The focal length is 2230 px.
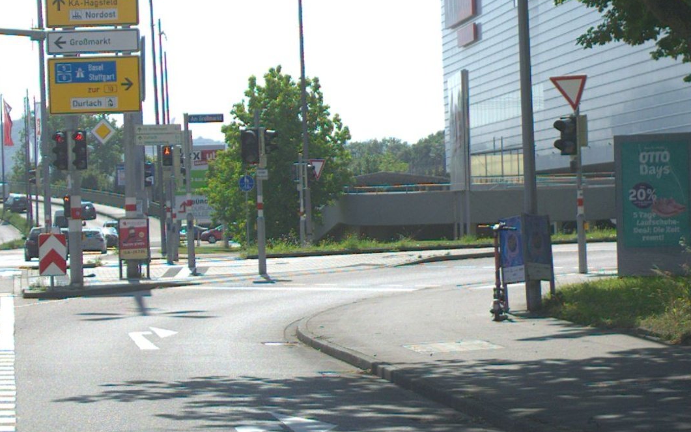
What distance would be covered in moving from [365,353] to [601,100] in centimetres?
1993

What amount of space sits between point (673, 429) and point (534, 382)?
434 cm

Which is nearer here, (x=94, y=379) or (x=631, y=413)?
(x=631, y=413)

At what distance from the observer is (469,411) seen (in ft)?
59.4

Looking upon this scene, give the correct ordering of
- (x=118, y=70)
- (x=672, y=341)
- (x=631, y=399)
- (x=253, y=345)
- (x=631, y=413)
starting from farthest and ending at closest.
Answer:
(x=118, y=70) > (x=253, y=345) > (x=672, y=341) > (x=631, y=399) > (x=631, y=413)

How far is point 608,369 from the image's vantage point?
66.8 feet

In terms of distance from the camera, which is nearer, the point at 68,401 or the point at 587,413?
the point at 587,413

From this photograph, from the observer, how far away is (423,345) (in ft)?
80.8

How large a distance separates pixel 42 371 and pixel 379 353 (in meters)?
3.74

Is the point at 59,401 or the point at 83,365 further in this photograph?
the point at 83,365

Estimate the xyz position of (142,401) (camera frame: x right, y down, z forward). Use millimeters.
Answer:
(-1711, 1557, 18787)

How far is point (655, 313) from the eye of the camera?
2620 centimetres

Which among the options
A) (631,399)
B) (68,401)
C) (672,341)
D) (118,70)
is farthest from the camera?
(118,70)

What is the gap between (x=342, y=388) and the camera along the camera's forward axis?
20244mm

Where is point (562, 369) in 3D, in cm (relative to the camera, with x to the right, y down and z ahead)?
(198, 140, 2044)

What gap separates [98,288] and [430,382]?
2133 centimetres

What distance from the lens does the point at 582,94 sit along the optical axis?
43.1 meters

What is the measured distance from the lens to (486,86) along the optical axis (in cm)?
7925

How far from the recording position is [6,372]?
72.8ft

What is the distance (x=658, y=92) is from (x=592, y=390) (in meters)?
25.7

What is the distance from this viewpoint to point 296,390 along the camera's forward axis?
65.1ft

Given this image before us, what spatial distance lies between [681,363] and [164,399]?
485 cm

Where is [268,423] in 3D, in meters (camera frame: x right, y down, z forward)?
(-0.58, 1.55, 16.73)
